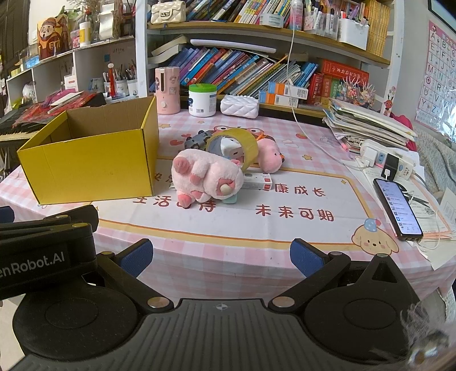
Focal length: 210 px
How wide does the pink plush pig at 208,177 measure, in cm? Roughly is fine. Probably around 7 cm.
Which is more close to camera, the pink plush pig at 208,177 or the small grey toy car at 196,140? It's the pink plush pig.
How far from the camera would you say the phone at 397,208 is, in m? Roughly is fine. The camera is 0.31 m from the phone at 397,208.
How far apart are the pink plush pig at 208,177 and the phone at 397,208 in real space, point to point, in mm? Somewhere around 370 mm.
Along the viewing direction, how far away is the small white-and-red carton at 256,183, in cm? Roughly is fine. It's roughly 37 cm from the lens.
